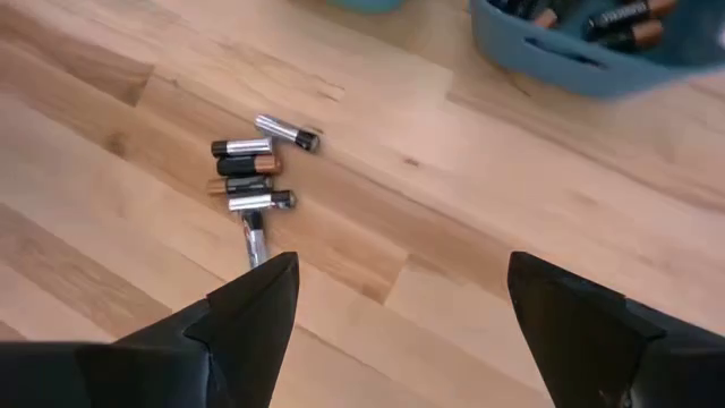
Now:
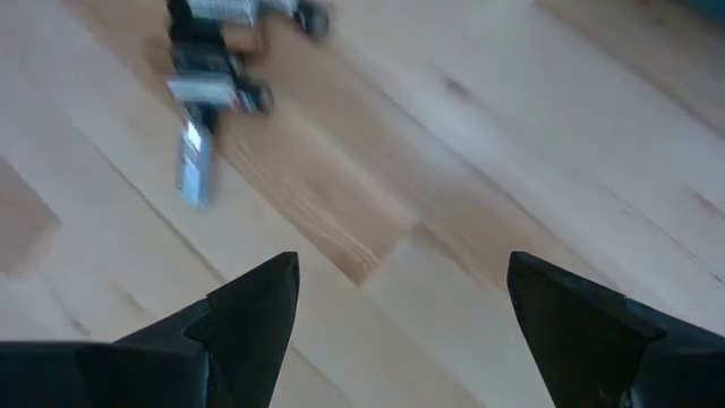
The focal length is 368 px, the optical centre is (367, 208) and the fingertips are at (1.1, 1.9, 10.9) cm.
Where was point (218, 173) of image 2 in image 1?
[270, 253]
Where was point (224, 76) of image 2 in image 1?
[262, 191]
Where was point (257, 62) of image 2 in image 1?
[280, 176]
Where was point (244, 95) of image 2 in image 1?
[276, 199]
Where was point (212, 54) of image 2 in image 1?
[249, 178]
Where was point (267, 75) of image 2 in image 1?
[289, 183]
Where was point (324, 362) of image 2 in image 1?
[369, 358]
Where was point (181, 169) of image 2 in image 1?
[252, 260]
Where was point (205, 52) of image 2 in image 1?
[245, 178]
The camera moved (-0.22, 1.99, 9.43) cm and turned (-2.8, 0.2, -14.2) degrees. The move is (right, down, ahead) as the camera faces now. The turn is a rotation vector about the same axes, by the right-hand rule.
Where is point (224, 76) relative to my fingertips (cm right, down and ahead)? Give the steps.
Match in image 1: (262, 191)
Lens distortion: small
Corrected for the turn = (262, 191) rotated by (2.8, -0.2, 14.2) degrees = (270, 147)
Parallax in y = 147 - 76 = 71 px
Pixels from centre = 147 - 208 = -61 px
Depth = (focal length * move down - pixels from centre * move ahead) / parallax = (368 * 1.99 - (-61) * 9.43) / 71 = (732.32 - (-575.23)) / 71 = 1307.55 / 71 = 18.4 cm
Right of the camera = (x - centre x) * depth / focal length = (224 - 367) * 18.4 / 368 = -7.1 cm
Down from the camera = (y - centre y) * depth / focal length = (76 - 208) * 18.4 / 368 = -6.6 cm
From the fingertips = (right, down, depth) - fingertips = (-7.1, -6.6, 18.4) - (1.1, 1.9, 10.9) = (-8.2, -8.5, 7.5) cm
Between the fingers? no
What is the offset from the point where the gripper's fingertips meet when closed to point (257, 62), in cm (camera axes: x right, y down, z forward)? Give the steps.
Match in image 1: (280, 176)
Lens distortion: small
Corrected for the turn = (280, 176) rotated by (2.8, -0.2, 14.2) degrees = (291, 137)
Parallax in y = 137 - 62 = 75 px
Pixels from centre = 137 - 208 = -71 px
Depth = (focal length * move down - pixels from centre * move ahead) / parallax = (368 * 1.99 - (-71) * 9.43) / 75 = (732.32 - (-669.53)) / 75 = 1401.85 / 75 = 18.7 cm
Right of the camera = (x - centre x) * depth / focal length = (257 - 367) * 18.7 / 368 = -5.6 cm
Down from the camera = (y - centre y) * depth / focal length = (62 - 208) * 18.7 / 368 = -7.4 cm
From the fingertips = (right, down, depth) - fingertips = (-5.6, -7.4, 18.7) - (1.1, 1.9, 10.9) = (-6.7, -9.3, 7.8) cm
Between the fingers? no
